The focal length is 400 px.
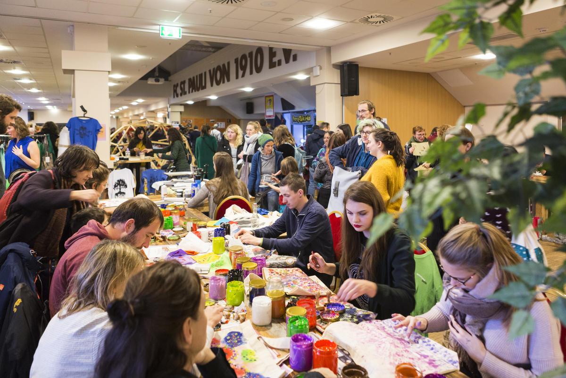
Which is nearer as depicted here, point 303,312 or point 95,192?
point 303,312

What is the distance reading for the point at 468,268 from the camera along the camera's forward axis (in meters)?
1.52

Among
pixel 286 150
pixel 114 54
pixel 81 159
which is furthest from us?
pixel 114 54

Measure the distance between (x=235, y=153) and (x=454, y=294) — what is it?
19.4 ft

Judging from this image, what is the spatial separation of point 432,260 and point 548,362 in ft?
2.83

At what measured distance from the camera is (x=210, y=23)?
250 inches

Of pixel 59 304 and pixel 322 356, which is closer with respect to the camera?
pixel 322 356

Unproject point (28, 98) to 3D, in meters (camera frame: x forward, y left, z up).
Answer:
(17.98, 11.55, 4.11)

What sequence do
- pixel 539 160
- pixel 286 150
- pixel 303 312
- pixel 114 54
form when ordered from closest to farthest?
pixel 539 160 → pixel 303 312 → pixel 286 150 → pixel 114 54

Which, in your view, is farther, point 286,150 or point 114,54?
point 114,54

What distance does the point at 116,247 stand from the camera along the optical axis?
153cm

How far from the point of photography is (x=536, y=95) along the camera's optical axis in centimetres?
54

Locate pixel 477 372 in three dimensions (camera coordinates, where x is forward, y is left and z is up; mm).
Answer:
(1637, -802, -753)

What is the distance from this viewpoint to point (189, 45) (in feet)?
40.6

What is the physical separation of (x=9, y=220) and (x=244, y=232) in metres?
1.54

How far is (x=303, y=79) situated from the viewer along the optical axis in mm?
11453

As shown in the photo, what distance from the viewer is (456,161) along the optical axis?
553 millimetres

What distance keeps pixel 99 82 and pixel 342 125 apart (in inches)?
154

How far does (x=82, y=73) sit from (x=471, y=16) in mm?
6782

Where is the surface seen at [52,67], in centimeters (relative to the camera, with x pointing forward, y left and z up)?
(1014, 589, 309)

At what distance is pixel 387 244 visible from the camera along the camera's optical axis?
212 centimetres

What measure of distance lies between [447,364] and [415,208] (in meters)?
1.15

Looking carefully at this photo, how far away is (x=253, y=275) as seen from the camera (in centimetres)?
211
